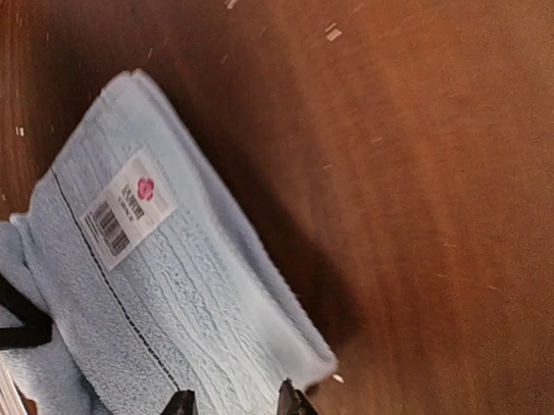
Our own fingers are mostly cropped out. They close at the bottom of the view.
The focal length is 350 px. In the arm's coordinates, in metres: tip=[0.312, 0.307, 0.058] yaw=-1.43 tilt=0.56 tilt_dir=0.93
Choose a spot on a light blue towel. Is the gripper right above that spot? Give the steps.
Light blue towel: at (197, 312)
Going straight down, the gripper lands at: (271, 366)
Gap right in the image ≈ -0.030 m
Gap up in the image ≈ 0.019 m
Image right, in the arm's axes = (cos(yaw), sin(yaw)) = (cos(-1.43), sin(-1.43)) = (0.140, -0.990)
Image up, in the arm's axes = (-sin(yaw), cos(yaw)) = (0.990, 0.140)
Move = gap right × image right + gap up × image up = -0.030 × (0.140, -0.990) + 0.019 × (0.990, 0.140) = (0.015, 0.032) m
Goal = tip + move = (0.312, 0.307) + (0.015, 0.032) = (0.327, 0.339) m
Length of the move = √(0.015² + 0.032²) = 0.035 m
Lined up (within 0.02 m)? 0.035 ≥ 0.02, so no
